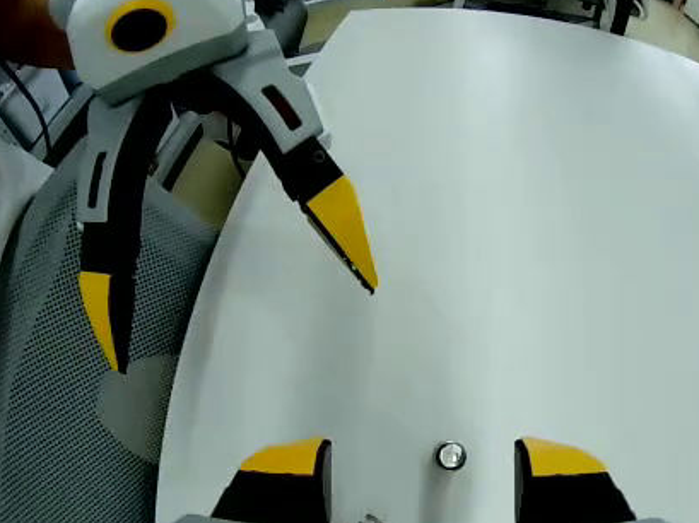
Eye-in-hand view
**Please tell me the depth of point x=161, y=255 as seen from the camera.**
approx. 11in

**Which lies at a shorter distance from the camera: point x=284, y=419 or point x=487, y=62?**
point x=284, y=419

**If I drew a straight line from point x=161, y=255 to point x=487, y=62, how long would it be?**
approx. 16in

